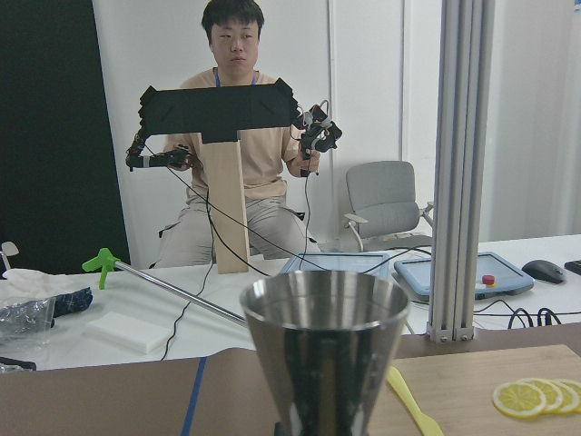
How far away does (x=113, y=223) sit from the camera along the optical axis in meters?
2.39

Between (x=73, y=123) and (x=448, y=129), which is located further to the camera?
(x=73, y=123)

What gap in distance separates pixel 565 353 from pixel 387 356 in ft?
1.70

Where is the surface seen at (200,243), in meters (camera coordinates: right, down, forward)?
(-0.328, 0.085, 1.527)

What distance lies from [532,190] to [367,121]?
1.14 metres

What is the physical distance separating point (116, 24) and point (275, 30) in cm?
83.8

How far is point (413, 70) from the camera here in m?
2.43

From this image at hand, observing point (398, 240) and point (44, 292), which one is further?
point (398, 240)

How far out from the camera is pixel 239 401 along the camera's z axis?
57.2 centimetres

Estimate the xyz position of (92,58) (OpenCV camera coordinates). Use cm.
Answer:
(-103.0, -83.8, 218.4)

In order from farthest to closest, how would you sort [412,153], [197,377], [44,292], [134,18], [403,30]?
[412,153] → [403,30] → [134,18] → [44,292] → [197,377]

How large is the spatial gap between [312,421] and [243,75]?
60.91 inches

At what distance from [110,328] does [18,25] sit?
1.92 metres

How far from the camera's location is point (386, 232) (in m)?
2.44

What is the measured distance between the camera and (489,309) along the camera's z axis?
95.6 centimetres

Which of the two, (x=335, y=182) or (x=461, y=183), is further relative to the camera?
(x=335, y=182)

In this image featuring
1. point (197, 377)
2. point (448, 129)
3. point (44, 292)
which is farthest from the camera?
point (44, 292)

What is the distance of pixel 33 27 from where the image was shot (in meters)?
2.11

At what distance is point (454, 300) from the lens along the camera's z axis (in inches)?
25.37

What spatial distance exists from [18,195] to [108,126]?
623 millimetres

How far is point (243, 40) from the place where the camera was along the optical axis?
150.6 cm

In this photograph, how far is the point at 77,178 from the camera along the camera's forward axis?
2.31m

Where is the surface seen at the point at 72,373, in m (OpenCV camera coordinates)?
(-0.340, 0.238, 0.654)
